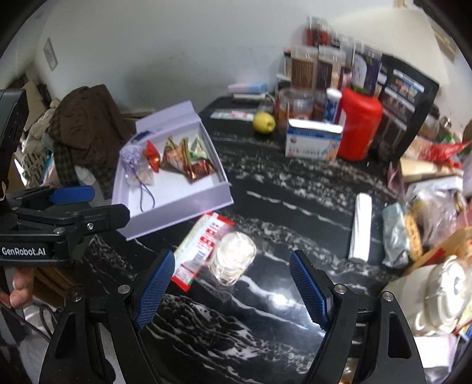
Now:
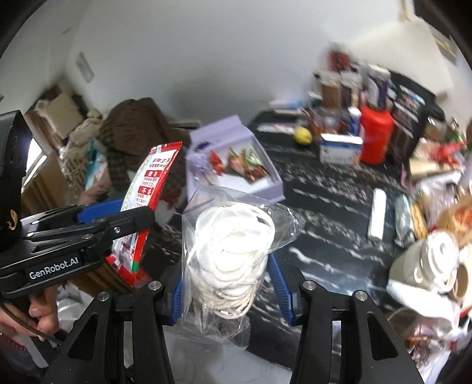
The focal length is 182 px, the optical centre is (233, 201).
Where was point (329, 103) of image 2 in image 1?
[300, 82]
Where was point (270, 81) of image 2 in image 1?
[231, 62]
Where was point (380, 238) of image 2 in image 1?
[365, 259]
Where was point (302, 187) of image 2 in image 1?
[259, 188]
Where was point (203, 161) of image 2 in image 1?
[135, 154]
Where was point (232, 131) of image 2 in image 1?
[179, 119]
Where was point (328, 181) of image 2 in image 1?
[295, 180]
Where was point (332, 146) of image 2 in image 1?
[301, 135]
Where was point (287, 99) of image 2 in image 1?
[250, 82]
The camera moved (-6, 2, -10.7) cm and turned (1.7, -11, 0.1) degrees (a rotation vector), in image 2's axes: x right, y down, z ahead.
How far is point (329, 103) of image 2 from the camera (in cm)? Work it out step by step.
In image 1: (300, 82)
Lens distortion: too large to triangulate
Estimated depth ~ 38.7 cm
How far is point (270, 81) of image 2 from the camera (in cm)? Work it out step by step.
In image 1: (231, 62)
Lens distortion: too large to triangulate
Estimated depth ~ 59.6 cm
